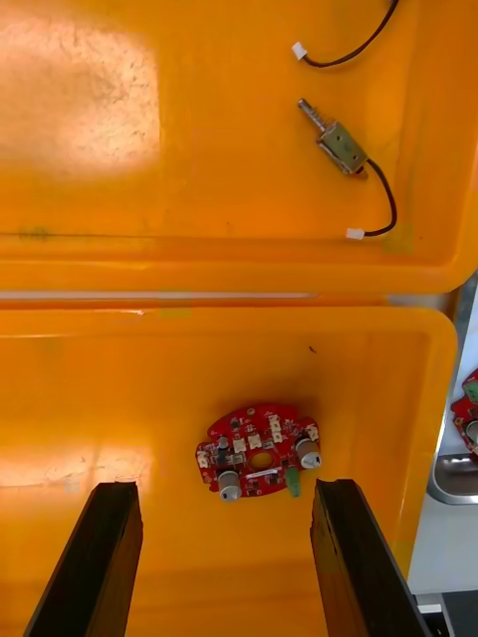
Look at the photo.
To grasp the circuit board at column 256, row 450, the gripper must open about 9 cm.
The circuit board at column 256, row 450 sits 28 cm from the camera.
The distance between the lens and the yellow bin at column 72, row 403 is 27 cm.
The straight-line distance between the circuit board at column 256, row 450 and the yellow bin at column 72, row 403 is 13 cm.
